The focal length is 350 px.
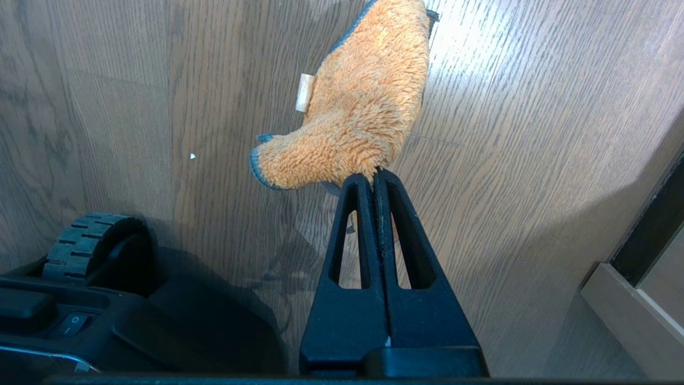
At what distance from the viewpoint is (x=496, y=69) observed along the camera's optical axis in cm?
39.3

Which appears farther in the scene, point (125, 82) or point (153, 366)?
point (125, 82)

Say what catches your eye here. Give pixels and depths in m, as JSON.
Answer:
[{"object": "orange cloth", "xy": [363, 107], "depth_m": 0.148}]

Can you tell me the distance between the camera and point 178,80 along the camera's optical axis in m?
0.422

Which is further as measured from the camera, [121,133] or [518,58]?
[121,133]

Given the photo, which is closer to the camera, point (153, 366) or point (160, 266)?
point (153, 366)

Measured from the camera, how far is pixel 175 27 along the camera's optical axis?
1.301ft

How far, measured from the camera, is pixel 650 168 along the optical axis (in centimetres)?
42.7

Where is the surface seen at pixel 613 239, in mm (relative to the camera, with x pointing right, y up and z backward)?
(388, -67, -469)

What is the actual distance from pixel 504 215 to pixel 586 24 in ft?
0.794

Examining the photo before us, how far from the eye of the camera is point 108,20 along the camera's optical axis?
1.308ft

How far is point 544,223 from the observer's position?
18.43 inches

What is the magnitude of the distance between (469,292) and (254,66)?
444 millimetres

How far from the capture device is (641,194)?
17.38 inches

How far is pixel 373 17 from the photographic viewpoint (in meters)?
0.170

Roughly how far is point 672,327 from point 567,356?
23.1cm

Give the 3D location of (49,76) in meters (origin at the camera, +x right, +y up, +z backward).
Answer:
(-0.366, 0.146, -0.431)

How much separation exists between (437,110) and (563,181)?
0.196 m
